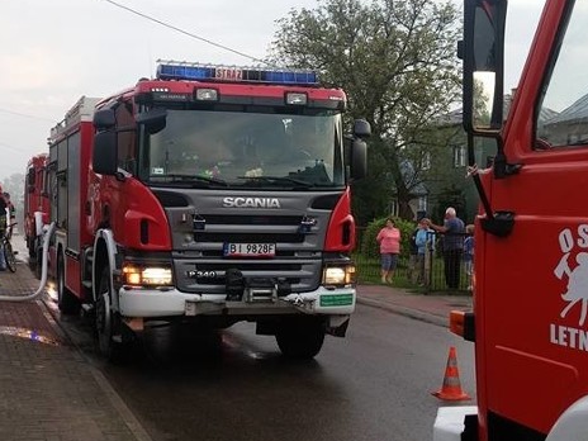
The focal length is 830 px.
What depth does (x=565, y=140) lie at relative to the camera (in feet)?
8.98

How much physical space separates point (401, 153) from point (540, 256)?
1432 inches

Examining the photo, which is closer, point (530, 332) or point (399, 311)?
point (530, 332)

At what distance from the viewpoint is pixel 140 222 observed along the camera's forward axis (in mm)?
7755

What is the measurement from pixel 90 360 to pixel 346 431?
354 cm

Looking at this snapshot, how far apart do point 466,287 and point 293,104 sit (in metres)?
10.4

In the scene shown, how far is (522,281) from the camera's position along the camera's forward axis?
2785 mm

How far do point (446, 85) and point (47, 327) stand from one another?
28.1 m

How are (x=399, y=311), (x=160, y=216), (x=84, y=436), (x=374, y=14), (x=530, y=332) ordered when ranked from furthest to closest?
1. (x=374, y=14)
2. (x=399, y=311)
3. (x=160, y=216)
4. (x=84, y=436)
5. (x=530, y=332)

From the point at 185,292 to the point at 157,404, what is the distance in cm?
113

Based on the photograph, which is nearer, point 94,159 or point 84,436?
point 84,436

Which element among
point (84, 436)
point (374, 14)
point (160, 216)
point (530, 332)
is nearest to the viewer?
point (530, 332)

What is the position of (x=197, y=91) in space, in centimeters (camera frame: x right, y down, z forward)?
(-95, -126, 812)

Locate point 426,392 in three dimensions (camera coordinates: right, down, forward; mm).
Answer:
(1244, 1624, 8020)

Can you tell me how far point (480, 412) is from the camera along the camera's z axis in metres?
3.08

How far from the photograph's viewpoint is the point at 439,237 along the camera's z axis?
72.8ft

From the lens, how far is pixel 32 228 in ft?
77.0

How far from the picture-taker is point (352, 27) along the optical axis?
120 ft

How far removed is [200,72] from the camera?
8.50 metres

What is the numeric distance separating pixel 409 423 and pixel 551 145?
14.7ft

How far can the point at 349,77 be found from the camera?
117 feet

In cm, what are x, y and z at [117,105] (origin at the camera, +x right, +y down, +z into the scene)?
(-190, -124, 884)

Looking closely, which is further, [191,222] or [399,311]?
[399,311]
